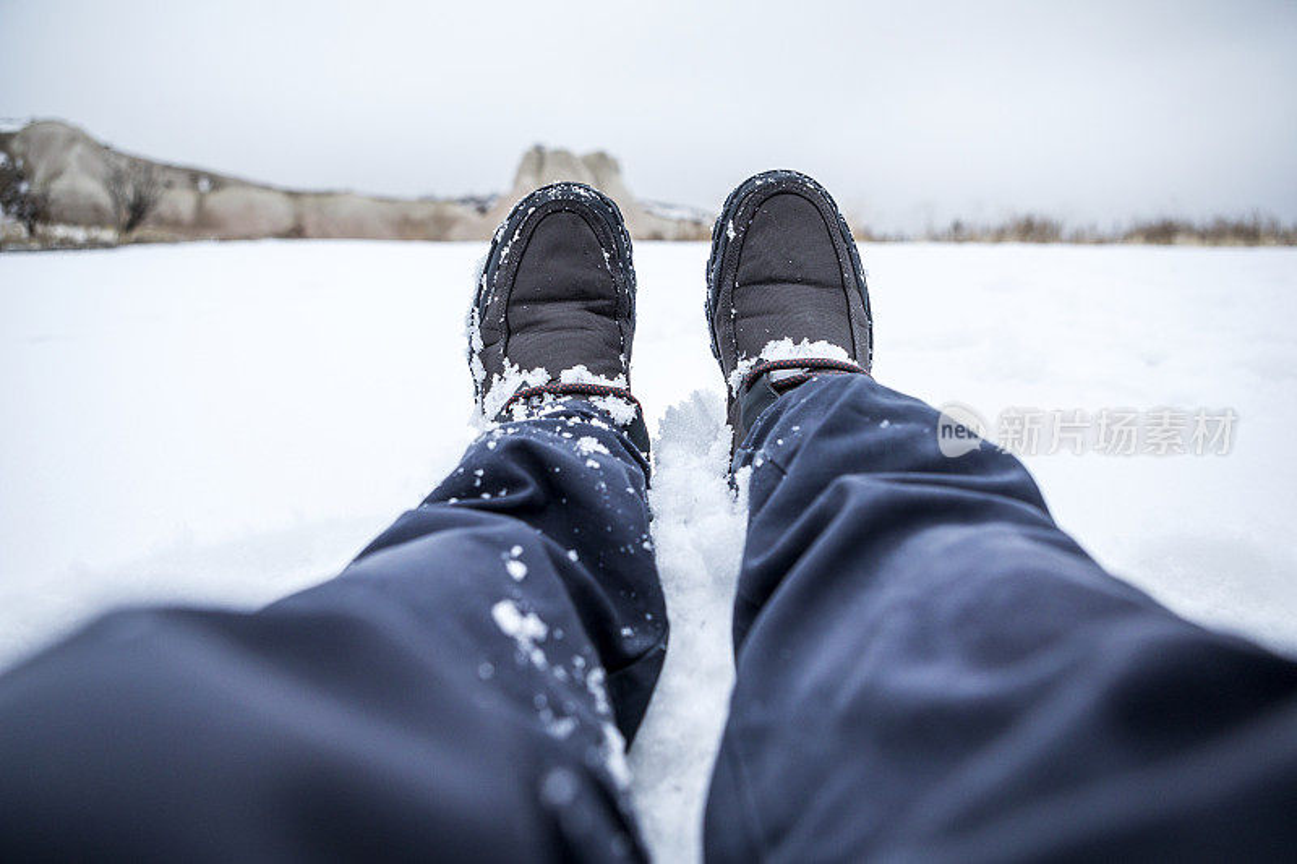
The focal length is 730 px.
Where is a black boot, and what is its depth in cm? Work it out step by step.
Pixel: (782, 294)
Edge pixels: (736, 446), (788, 171)
Size in pixels = √((788 − 736)² + (446 − 171)²) = 280 px
Actual size ≈ 19.0 cm
Depth = focal length × actual size ÷ size in pixels = 730 × 19.0 ÷ 280 = 49.5 cm
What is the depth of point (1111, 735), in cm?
17.2
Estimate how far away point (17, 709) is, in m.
0.160
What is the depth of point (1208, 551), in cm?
33.9
